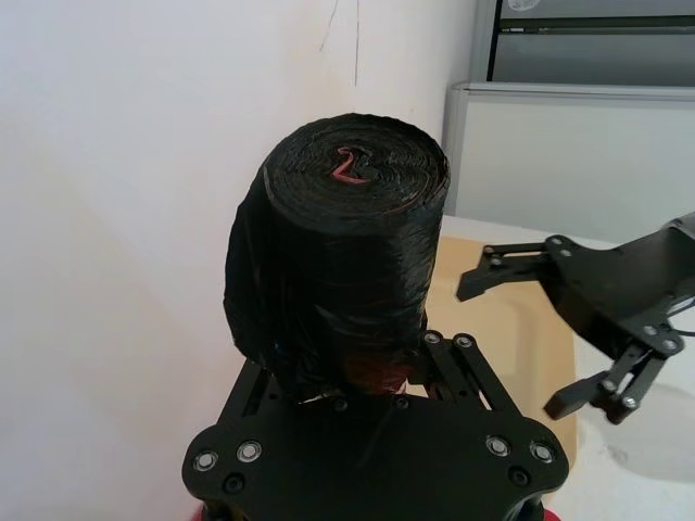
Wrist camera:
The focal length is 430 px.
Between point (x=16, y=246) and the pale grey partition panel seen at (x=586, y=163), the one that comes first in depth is point (x=16, y=246).
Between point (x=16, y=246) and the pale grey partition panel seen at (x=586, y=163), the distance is 131.1 cm.
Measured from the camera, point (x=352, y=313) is 10.1 cm away.
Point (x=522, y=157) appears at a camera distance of 127.1 cm.
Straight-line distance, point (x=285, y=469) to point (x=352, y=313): 3.9 cm.
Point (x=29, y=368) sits 19.9 cm from the camera.
